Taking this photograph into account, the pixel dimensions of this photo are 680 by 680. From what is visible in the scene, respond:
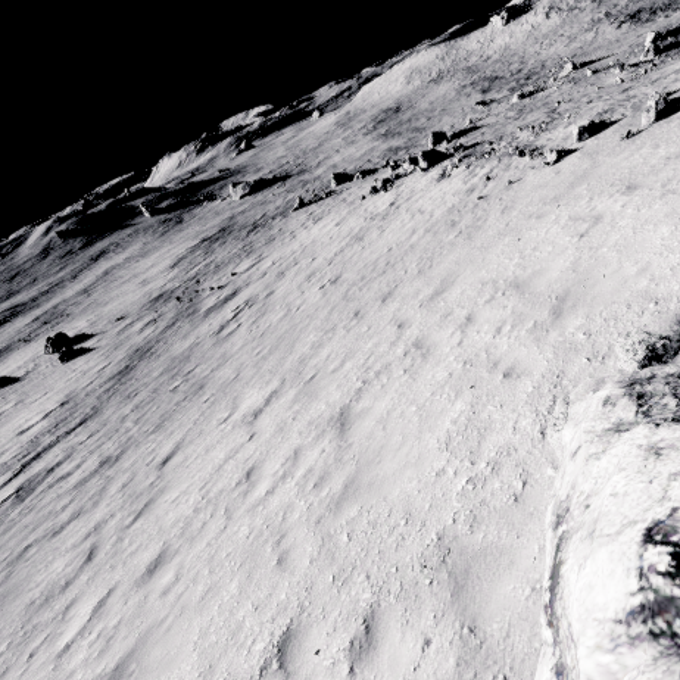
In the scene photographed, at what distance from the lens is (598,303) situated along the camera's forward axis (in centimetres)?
677

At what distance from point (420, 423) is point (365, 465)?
3.50ft

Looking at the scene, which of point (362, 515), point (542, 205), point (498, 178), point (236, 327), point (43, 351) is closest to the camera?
point (362, 515)

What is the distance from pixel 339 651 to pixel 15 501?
14.4 meters

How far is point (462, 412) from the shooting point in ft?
22.4

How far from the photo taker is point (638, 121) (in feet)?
42.8

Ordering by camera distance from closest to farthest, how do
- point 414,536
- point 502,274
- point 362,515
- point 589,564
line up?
point 589,564 → point 414,536 → point 362,515 → point 502,274

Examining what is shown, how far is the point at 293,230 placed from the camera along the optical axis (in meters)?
35.5

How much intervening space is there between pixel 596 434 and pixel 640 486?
1168 mm

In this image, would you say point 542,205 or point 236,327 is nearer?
point 542,205

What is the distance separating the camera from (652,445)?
3426 mm

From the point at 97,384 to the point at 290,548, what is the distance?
18.5 metres

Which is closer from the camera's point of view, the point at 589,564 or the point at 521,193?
the point at 589,564

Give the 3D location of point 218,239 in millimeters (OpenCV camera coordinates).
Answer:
(-12895, -10739, 50545)

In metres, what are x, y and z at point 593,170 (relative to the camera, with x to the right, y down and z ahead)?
(6.29, -4.21, 11.63)

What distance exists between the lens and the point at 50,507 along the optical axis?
13.3 m

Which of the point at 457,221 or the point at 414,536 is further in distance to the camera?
the point at 457,221

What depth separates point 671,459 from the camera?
3149 mm

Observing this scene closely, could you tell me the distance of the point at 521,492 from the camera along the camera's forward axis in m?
4.99

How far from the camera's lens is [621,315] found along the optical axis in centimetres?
621

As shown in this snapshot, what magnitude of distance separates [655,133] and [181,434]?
14.2 metres

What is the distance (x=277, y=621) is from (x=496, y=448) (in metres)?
3.42

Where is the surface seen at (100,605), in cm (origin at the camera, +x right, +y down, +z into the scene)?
(-423, 470, 833)
